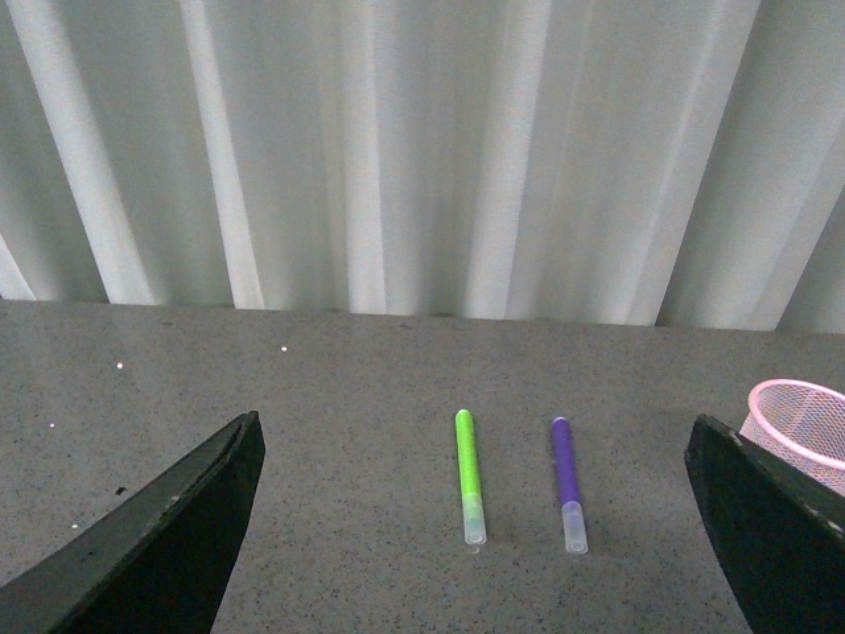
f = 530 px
To bring the jaws onto the purple pen at <561, 435> vertically in the wrist view, the gripper should travel 25 centimeters down.
The purple pen at <561, 435> is positioned to the gripper's right.
The forward offset of the purple pen at <561, 435> from the gripper's fingertips along the gripper's axis is 28 centimeters.
